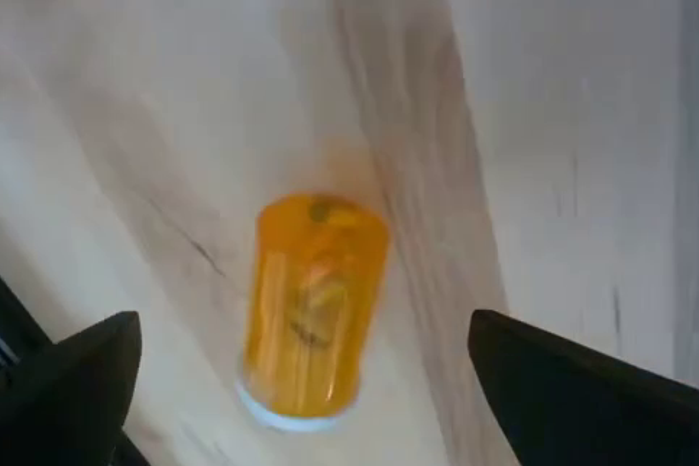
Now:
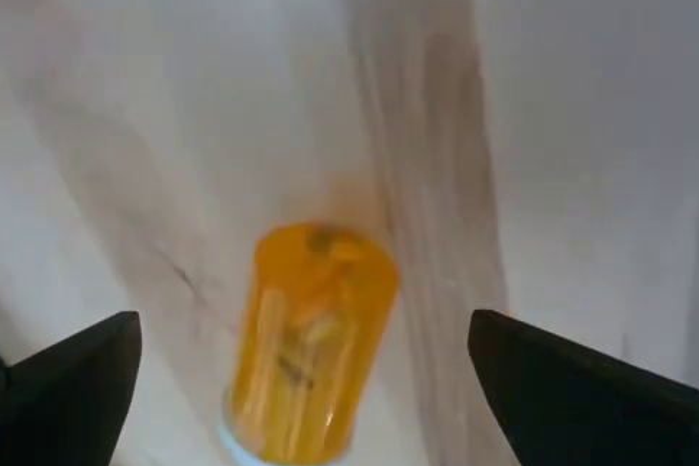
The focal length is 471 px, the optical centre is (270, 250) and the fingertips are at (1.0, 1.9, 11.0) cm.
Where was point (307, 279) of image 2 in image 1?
[309, 246]
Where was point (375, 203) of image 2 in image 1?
[369, 175]
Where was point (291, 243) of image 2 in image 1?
[292, 213]
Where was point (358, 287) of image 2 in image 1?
[355, 251]
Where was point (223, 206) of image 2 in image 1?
[231, 181]
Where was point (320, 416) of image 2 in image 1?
[326, 371]
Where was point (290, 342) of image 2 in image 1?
[295, 303]
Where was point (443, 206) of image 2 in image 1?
[432, 178]
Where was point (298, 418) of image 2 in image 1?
[306, 373]
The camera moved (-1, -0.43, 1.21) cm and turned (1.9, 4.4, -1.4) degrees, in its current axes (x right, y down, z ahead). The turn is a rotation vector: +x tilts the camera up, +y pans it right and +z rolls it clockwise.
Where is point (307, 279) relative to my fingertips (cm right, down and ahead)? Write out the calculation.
In image 1: (309, 246)
Lens distortion: small
Corrected for the turn = (309, 246) rotated by (-1.9, -4.4, 1.4) degrees = (273, 262)
Parallax in x = 273 - 307 = -34 px
Pixels from centre = 273 - 270 = 3 px
Depth = (focal length * move right - pixels from centre * move ahead) / parallax = (471 * (-1) - 3 * 1.21) / (-34) = (-471 - 3.63) / (-34) = -474.63 / (-34) = 14.0 cm
Right of the camera = (x - centre x) * depth / focal length = (307 - 270) * 14.0 / 471 = 1.1 cm
Down from the camera = (y - centre y) * depth / focal length = (279 - 250) * 14.0 / 471 = 0.9 cm
From the fingertips = (right, down, depth) - fingertips = (1.1, 0.9, 14.0) - (1.0, 1.9, 11.0) = (0.1, -1.0, 3.0) cm
If I closed now, would that point be between the fingertips? no
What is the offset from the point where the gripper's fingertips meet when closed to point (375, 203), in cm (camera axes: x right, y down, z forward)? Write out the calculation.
In image 1: (369, 175)
Lens distortion: small
Corrected for the turn = (369, 175) rotated by (-1.9, -4.4, 1.4) degrees = (333, 194)
Parallax in x = 333 - 375 = -42 px
Pixels from centre = 333 - 270 = 63 px
Depth = (focal length * move right - pixels from centre * move ahead) / parallax = (471 * (-1) - 63 * 1.21) / (-42) = (-471 - 76.23) / (-42) = -547.23 / (-42) = 13.0 cm
Right of the camera = (x - centre x) * depth / focal length = (375 - 270) * 13.0 / 471 = 2.9 cm
Down from the camera = (y - centre y) * depth / focal length = (203 - 250) * 13.0 / 471 = -1.3 cm
From the fingertips = (right, down, depth) - fingertips = (2.9, -1.3, 13.0) - (1.0, 1.9, 11.0) = (1.9, -3.2, 2.0) cm
If I closed now, would that point be between the fingertips? no
